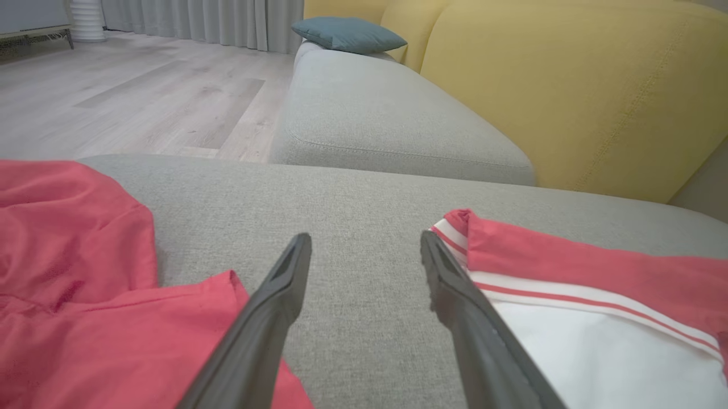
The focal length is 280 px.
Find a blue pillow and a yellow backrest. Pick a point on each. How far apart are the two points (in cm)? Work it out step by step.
Blue pillow: at (347, 34), depth: about 135.5 cm
Yellow backrest: at (569, 85), depth: about 57.4 cm
Gap in the image plane: about 80.7 cm
Depth gap = 135.5 - 57.4 = 78.1 cm
Straight-line distance = sqrt(gap in the image plane^2 + depth gap^2) = sqrt(80.7^2 + 78.1^2) = 112.3 cm
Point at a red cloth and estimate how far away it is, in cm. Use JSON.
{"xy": [74, 272], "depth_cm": 14.2}
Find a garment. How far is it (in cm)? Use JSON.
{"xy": [569, 272], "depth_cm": 18.2}
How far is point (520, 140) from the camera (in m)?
0.699
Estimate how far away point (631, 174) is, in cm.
53.4
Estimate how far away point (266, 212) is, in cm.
23.5
